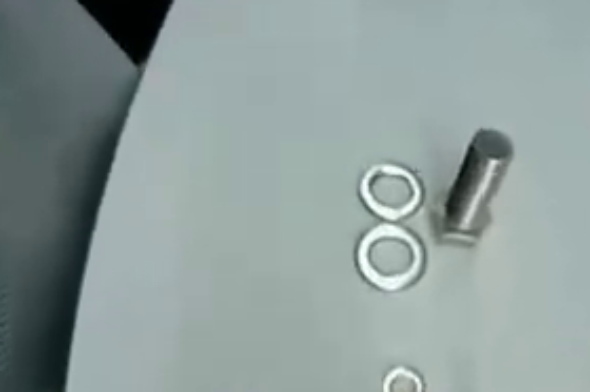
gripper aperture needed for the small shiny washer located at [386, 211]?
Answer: 0.035 m
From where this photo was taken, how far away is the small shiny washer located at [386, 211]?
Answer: 0.235 m
